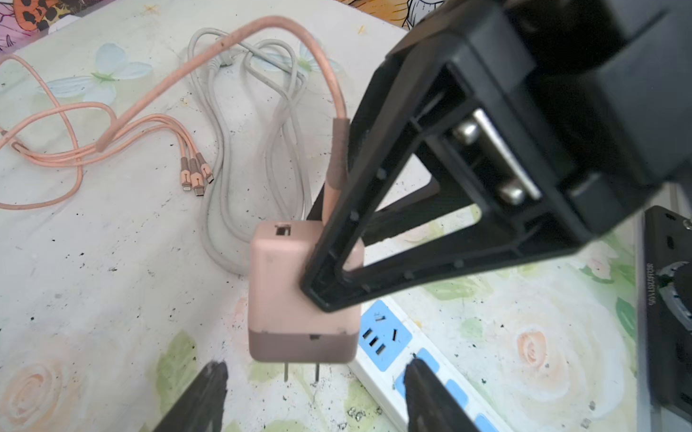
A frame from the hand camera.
The range from the camera to point [229, 419] is 22 cm.
The range from the camera to the bench at [21, 269] is 23 cm.
The range from the camera to the power strip at [386, 343] is 23 cm.
The range from the camera to point [101, 398] is 21 cm.
The range from the camera to point [446, 112] is 8 cm.
